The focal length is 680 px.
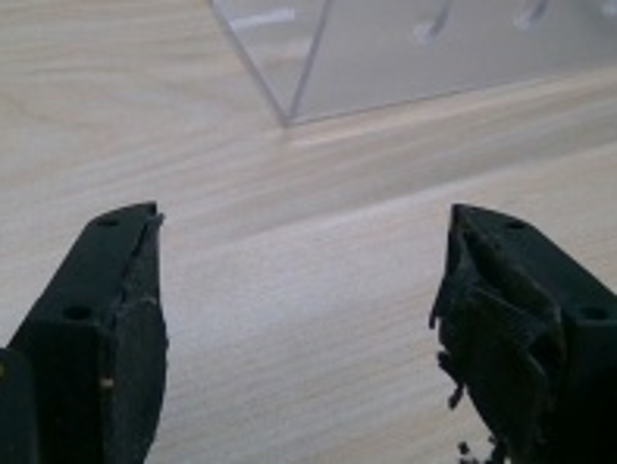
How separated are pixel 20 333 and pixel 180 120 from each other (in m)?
0.135

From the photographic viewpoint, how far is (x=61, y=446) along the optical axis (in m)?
0.075

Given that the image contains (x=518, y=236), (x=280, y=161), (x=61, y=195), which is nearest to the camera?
(x=518, y=236)

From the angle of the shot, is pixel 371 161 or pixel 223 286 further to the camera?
pixel 371 161

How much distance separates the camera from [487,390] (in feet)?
0.302

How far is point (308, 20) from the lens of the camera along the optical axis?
0.784 feet

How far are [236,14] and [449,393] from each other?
0.471ft

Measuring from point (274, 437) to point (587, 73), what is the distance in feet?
0.627

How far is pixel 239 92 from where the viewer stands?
0.213 m

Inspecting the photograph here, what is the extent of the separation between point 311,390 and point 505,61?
0.136 meters

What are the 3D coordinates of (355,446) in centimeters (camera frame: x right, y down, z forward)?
(1.0, 4.8, 15.4)

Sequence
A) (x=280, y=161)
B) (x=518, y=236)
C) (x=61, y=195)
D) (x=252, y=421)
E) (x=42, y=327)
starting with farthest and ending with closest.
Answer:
(x=280, y=161) > (x=61, y=195) > (x=252, y=421) > (x=518, y=236) > (x=42, y=327)

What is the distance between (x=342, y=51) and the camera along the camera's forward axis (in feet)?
0.618

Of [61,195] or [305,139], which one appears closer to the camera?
[61,195]

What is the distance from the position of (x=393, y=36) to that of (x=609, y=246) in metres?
0.092

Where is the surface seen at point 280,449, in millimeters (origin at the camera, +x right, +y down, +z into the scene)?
(-7, 48, 149)

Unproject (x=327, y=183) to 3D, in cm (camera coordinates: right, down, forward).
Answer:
(0.5, -1.4, 19.9)

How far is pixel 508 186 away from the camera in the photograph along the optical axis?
0.715 ft

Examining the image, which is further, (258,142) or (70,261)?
(258,142)

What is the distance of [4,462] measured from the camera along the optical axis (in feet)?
0.183

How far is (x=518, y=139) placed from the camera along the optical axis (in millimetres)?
233

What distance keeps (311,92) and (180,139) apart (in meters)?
0.040

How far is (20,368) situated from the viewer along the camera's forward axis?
0.068 m
